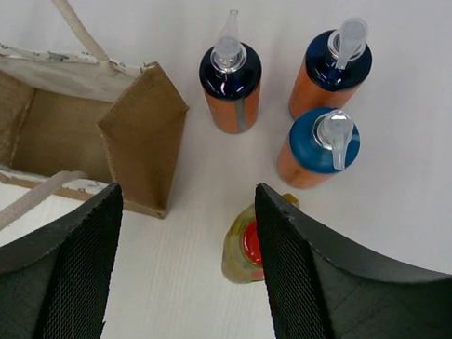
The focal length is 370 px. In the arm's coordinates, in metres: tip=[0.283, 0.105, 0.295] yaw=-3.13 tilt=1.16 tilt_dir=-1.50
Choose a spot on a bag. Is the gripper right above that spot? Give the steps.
Bag: at (27, 110)
Where the gripper would land: (221, 224)
Gap right in the picture ≈ -0.244 m
Gap up in the picture ≈ 0.142 m
Picture right, in the arm's axes = (cos(yaw), sin(yaw)) = (cos(-3.13), sin(-3.13)) = (-1.000, -0.012)
Picture up, in the arm's axes = (-sin(yaw), cos(yaw)) = (0.012, -1.000)
Move = gap right · picture right + gap up · picture up = -0.244 · (-1.000, -0.012) + 0.142 · (0.012, -1.000) = (0.246, -0.139) m
Target = tip + move = (0.283, 0.105) + (0.246, -0.139) = (0.529, -0.034) m
Length of the move = √(0.246² + (-0.139)²) = 0.283 m
Lined up (within 0.02 m)? 0.283 ≥ 0.02, so no
